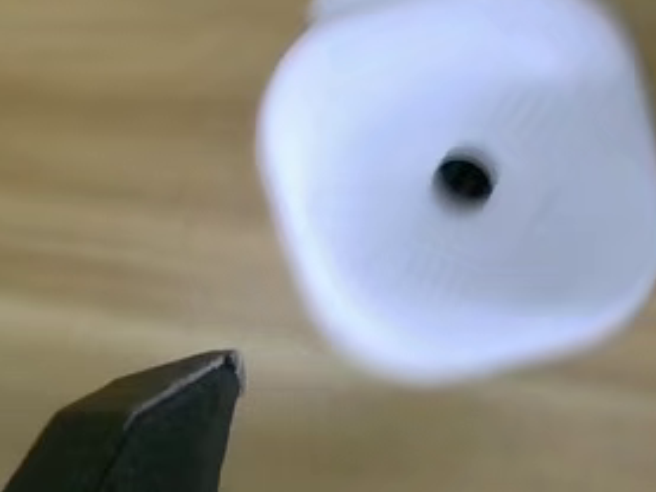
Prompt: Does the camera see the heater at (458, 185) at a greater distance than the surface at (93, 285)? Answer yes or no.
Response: No.

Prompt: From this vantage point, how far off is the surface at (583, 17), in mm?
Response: Depth: 106 mm.

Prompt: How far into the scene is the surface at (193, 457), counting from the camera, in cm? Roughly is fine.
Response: The surface at (193, 457) sits about 9 cm away.

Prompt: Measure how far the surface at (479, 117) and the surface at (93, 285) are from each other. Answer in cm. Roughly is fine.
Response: Looks like 9 cm.

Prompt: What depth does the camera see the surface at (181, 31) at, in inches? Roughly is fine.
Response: The camera is 6 in from the surface at (181, 31).

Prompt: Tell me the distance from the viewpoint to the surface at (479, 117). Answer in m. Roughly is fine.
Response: About 0.11 m from the camera.

